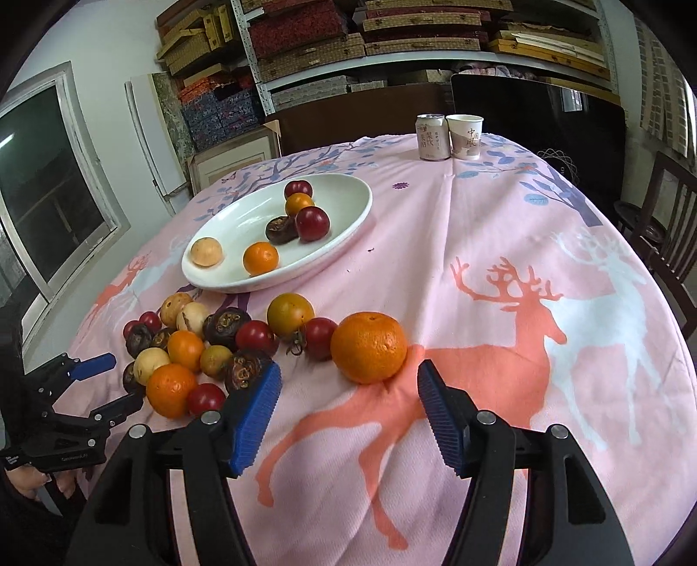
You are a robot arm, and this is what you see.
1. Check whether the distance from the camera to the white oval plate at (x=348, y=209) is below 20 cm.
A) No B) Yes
A
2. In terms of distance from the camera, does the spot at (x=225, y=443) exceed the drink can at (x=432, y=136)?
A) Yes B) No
B
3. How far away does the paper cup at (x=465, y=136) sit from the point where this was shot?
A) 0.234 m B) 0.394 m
B
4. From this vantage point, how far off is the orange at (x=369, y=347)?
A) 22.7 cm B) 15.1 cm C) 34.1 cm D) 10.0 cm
B
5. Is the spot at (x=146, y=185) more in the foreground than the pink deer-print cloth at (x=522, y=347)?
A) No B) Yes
A
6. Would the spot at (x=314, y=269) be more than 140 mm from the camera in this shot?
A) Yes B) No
A
